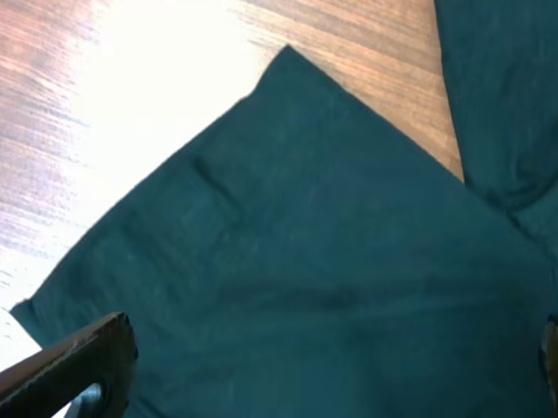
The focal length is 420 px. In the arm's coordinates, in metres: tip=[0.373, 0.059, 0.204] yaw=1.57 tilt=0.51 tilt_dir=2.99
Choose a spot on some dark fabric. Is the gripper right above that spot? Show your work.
Dark fabric: at (355, 237)
Where the gripper would land: (315, 247)
Gap right in the picture ≈ 0.028 m
Gap up in the picture ≈ 0.008 m
Picture right, in the arm's axes = (cos(yaw), sin(yaw)) = (cos(1.57), sin(1.57)) = (0.001, 1.000)
Picture up, in the arm's axes = (-sin(yaw), cos(yaw)) = (-1.000, 0.001)
Move = gap right * picture right + gap up * picture up = 0.028 * (0.001, 1.000) + 0.008 * (-1.000, 0.001) = (-0.008, 0.028) m
Target = tip + move = (0.373, 0.059) + (-0.008, 0.028) = (0.365, 0.087) m
Length of the move = sqrt((-0.008)^2 + 0.028^2) = 0.029 m
Lined up (within 0.02 m)? 0.029 >= 0.02, so no
